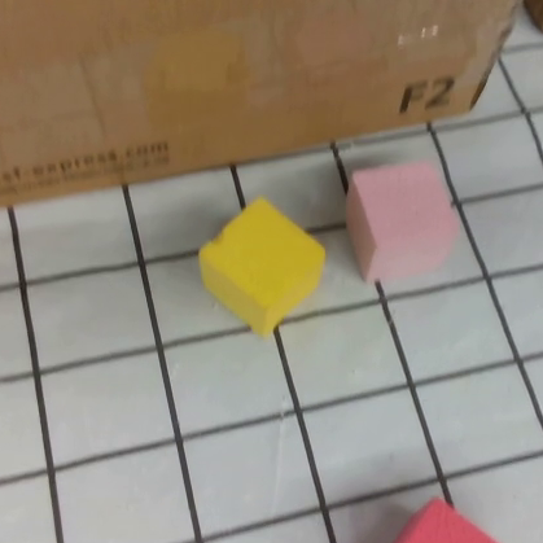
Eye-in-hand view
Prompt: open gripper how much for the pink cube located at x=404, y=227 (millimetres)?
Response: 47

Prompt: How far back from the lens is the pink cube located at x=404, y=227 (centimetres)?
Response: 31.3

